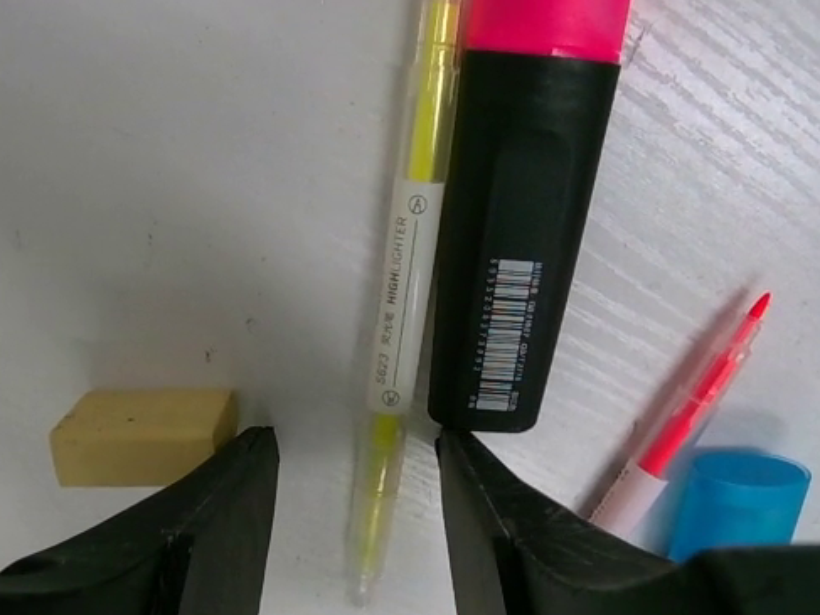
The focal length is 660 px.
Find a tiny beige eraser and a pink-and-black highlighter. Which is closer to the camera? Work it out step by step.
Tiny beige eraser: pixel (118, 437), depth ≈ 12.6 cm
Pink-and-black highlighter: pixel (549, 12), depth ≈ 10.6 cm
Compare the depths: 10.6 < 12.6
Closer: pink-and-black highlighter
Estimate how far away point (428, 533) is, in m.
0.161
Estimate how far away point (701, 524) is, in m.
0.148
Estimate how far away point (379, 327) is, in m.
0.138
